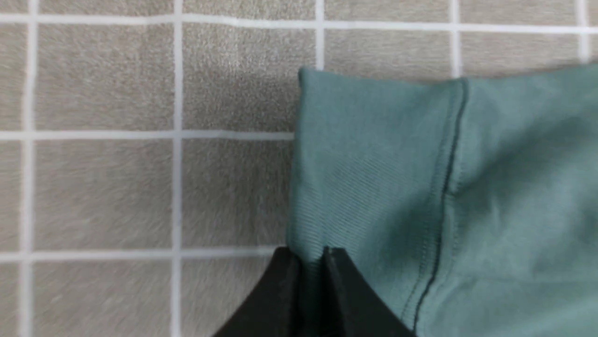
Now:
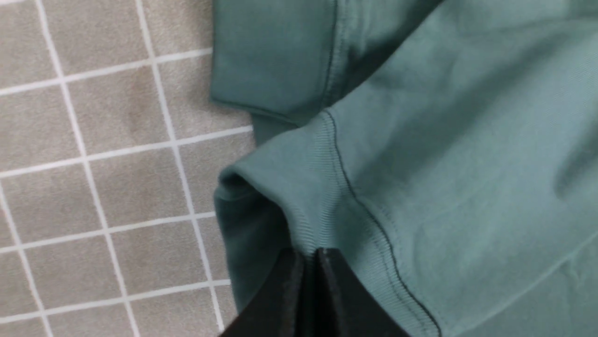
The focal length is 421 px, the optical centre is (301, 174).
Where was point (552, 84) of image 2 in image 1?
out of view
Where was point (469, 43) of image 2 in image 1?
out of view
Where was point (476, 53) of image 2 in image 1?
out of view
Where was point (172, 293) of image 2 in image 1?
out of view
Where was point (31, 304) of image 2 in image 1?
out of view
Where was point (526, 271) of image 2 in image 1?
out of view
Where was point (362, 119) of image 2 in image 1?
out of view
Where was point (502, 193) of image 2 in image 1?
out of view
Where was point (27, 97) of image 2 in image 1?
out of view
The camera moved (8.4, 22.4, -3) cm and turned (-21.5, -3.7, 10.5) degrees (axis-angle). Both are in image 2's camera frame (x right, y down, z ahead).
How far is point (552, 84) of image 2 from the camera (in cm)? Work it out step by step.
Same point in image 1: out of view, so can't triangulate
Depth ≈ 18.1 cm
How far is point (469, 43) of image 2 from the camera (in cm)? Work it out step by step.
Same point in image 1: out of view, so can't triangulate
Depth ≈ 18.7 cm
